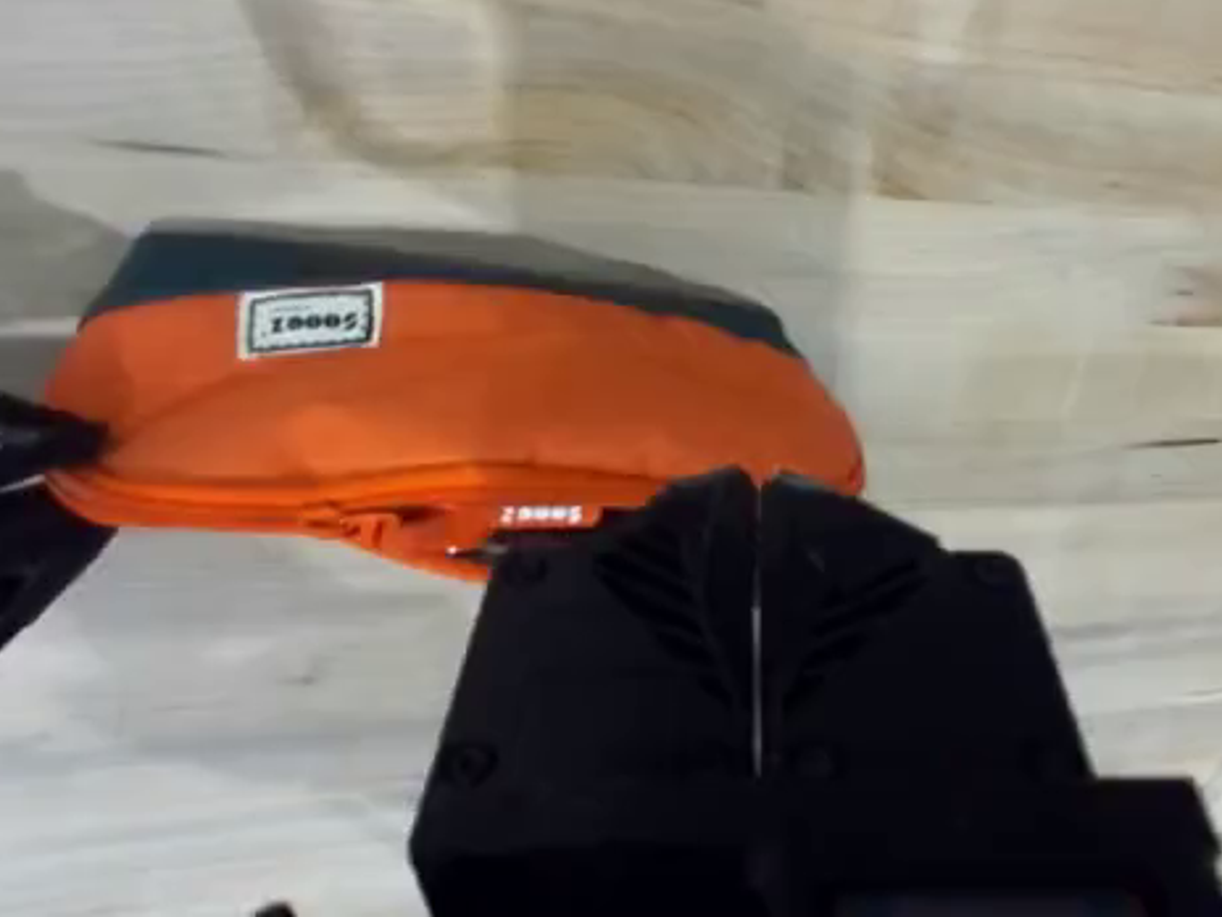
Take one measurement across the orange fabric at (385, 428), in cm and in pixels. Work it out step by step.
True size: about 20.3 cm
Edges: (109, 428), (849, 428)
Size in the image = 849 - 109 = 740 px
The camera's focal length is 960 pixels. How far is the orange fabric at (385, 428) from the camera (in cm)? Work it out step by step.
Distance from the camera = focal length * true size / size in the image = 960 * 20.3 / 740 = 26.3 cm
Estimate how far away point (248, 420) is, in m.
0.238
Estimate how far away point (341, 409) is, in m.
0.242
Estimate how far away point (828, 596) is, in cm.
13.7
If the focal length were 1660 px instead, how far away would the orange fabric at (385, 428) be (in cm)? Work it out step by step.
Distance from the camera = focal length * true size / size in the image = 1660 * 20.3 / 740 = 45.5 cm
